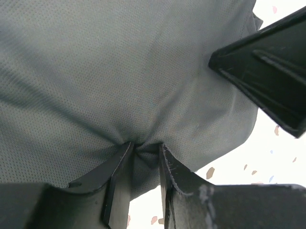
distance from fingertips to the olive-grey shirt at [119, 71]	6cm
